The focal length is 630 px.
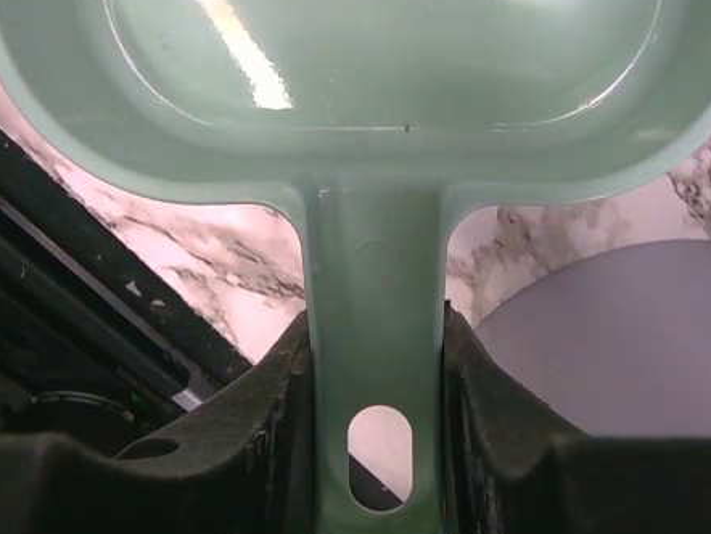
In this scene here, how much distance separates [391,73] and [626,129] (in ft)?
0.172

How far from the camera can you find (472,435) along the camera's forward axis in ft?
0.259

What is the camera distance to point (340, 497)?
12.5 centimetres

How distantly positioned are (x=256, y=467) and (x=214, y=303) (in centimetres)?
20.1

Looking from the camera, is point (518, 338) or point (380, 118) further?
point (518, 338)

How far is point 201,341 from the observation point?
28.2 centimetres

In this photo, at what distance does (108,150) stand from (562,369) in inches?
6.84

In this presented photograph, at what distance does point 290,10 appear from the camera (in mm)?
136

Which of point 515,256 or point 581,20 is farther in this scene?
point 515,256

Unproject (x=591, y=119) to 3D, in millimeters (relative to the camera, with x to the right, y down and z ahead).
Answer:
(52, -33, 135)

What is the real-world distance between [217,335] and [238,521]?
0.722ft

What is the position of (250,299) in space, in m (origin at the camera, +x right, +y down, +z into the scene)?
(-0.043, 0.013, 0.267)

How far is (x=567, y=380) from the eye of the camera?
0.223 metres

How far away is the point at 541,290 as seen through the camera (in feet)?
0.846

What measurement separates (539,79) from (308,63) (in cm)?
5.2

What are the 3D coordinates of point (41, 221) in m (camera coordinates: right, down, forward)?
(-0.118, -0.018, 0.248)

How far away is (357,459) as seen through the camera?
1.099 feet

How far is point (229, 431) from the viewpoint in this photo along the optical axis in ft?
0.274

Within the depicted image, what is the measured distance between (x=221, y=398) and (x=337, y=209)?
0.133 ft

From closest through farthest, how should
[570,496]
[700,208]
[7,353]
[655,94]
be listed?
[570,496] < [655,94] < [700,208] < [7,353]

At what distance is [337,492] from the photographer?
12.5 centimetres

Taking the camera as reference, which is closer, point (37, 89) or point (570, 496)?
point (570, 496)

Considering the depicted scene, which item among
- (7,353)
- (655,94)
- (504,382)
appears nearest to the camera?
(504,382)
